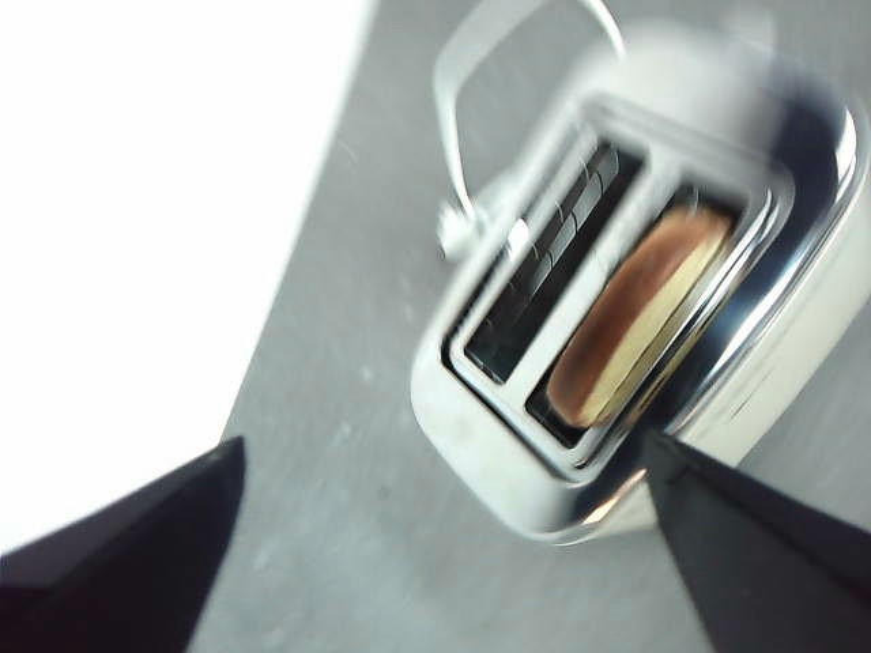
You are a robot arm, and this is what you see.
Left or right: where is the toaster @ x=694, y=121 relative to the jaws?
Right.

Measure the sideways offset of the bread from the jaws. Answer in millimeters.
Right 85 mm.

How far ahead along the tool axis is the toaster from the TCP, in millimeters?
185 mm.

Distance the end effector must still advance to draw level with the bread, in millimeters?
131 mm.

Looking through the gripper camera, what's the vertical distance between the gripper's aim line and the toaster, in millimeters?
Up 60 mm.

